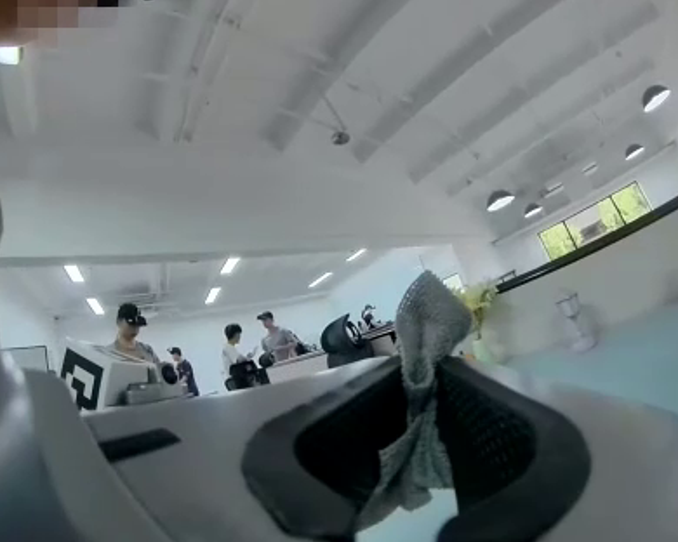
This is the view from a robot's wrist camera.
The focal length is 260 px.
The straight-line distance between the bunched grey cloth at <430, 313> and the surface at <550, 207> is 6.20 m.
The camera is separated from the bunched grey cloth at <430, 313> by 0.10 m.
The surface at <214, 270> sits 5.44 m from the camera.
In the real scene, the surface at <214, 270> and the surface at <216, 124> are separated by 3.32 m, point to point.
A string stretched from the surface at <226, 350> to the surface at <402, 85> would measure 4.04 m.
